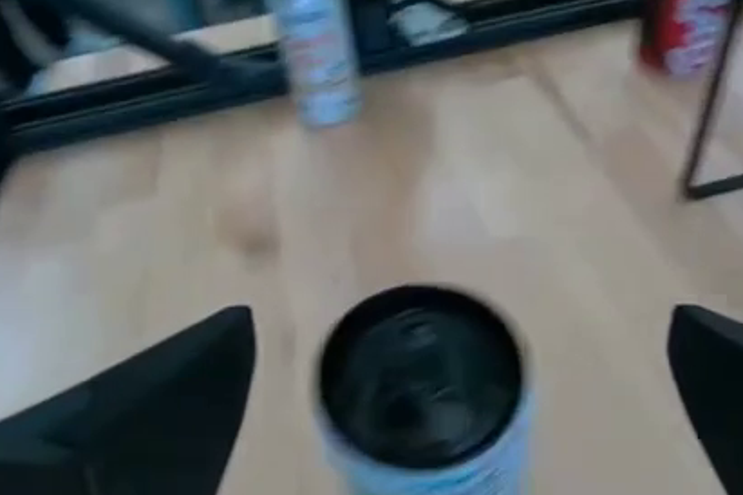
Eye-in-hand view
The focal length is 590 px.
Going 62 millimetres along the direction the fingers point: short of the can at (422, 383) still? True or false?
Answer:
False
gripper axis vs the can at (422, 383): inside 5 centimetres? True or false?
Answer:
True
